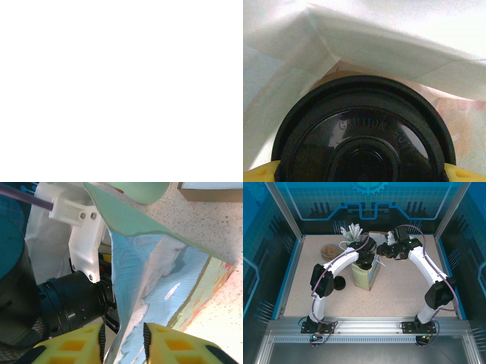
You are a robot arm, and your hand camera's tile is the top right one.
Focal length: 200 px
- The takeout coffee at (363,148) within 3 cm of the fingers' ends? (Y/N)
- Y
